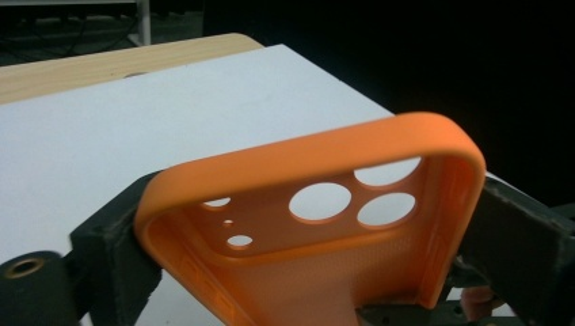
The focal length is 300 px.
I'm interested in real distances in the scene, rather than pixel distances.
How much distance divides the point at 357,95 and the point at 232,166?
41.6 centimetres

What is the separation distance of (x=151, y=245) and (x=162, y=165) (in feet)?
0.686

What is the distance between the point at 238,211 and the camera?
0.245 ft

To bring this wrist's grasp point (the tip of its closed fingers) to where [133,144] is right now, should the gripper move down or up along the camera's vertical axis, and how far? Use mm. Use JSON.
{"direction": "up", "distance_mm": 24}

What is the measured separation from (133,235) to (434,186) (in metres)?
0.073

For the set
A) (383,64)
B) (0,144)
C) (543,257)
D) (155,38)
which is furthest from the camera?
(155,38)

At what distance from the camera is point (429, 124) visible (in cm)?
6.0

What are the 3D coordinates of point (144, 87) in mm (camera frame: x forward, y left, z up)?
(331, 162, 85)

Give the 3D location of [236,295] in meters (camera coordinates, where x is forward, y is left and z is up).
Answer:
(0.100, 0.017, -0.045)

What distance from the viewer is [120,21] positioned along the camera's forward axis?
72.53 inches

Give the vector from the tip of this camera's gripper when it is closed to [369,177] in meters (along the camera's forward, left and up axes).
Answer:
(0.205, -0.079, -0.008)

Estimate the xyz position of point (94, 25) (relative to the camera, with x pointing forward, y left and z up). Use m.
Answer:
(1.727, 1.143, 0.816)

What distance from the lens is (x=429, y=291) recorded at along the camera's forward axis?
9.9 cm

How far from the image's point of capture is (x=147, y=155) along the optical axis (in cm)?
26.3

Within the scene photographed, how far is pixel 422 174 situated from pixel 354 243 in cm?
2.9

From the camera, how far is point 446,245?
0.265 feet

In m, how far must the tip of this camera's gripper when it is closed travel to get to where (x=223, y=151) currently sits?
0.194

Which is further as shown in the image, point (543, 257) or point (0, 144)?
point (0, 144)

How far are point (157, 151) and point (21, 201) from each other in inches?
3.98

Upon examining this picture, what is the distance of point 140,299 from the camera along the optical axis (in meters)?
0.070

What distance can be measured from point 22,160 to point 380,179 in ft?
1.054

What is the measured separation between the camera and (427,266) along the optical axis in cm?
9.6

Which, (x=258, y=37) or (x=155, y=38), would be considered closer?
(x=258, y=37)

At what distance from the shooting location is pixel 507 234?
7.0cm

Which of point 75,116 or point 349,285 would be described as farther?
point 75,116

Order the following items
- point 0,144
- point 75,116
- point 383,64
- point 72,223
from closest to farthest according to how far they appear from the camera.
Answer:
1. point 72,223
2. point 0,144
3. point 75,116
4. point 383,64

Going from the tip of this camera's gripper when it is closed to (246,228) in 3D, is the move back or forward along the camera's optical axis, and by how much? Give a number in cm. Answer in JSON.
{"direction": "back", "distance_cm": 3.4}
